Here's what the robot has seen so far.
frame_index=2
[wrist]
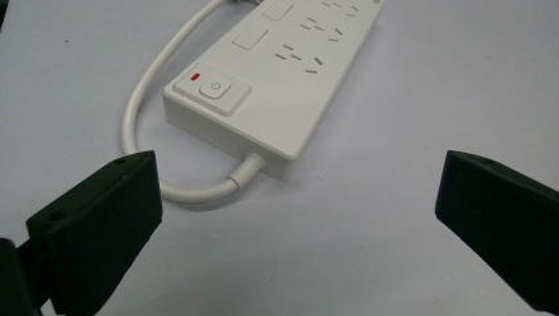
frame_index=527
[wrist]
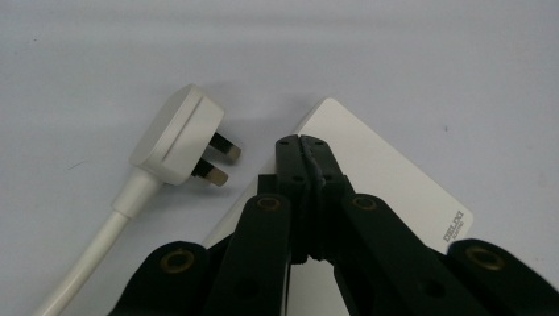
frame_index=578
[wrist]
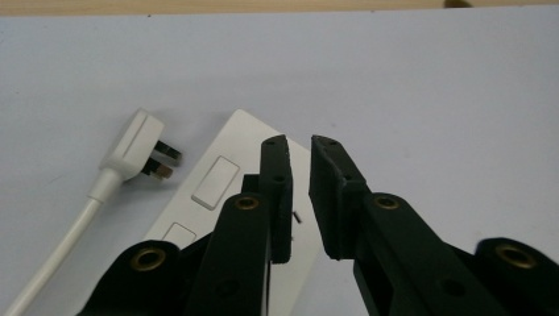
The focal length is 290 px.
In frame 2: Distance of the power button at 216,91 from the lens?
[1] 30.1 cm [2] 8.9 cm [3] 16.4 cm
3

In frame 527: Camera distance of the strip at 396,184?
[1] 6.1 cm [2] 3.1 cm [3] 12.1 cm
3

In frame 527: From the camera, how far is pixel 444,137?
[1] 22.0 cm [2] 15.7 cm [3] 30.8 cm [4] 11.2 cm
2

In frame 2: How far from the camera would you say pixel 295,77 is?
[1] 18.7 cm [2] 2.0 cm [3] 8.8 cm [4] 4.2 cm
1

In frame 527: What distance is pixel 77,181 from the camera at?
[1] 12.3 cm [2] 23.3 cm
1

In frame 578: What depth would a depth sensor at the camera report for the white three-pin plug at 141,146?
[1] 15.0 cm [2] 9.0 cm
1

